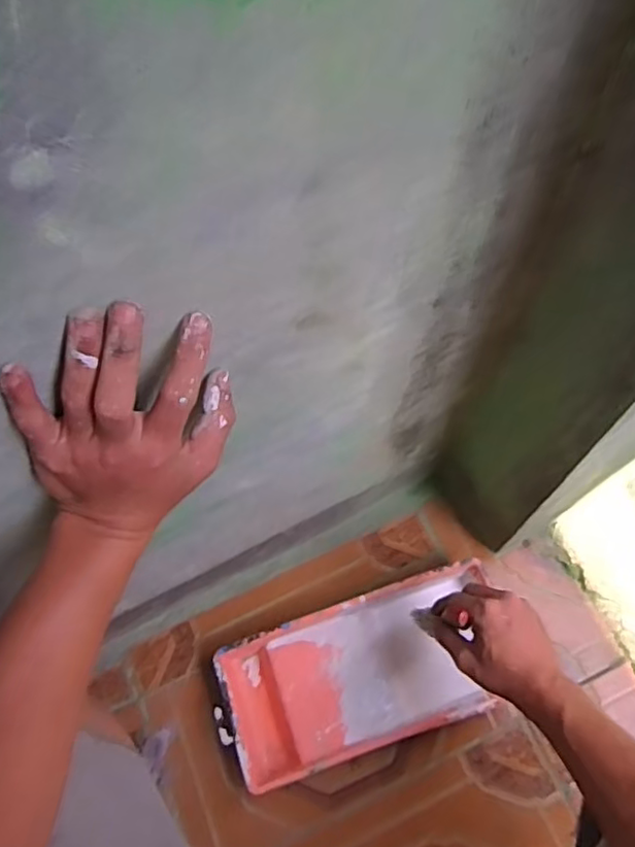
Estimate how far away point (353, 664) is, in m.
0.701
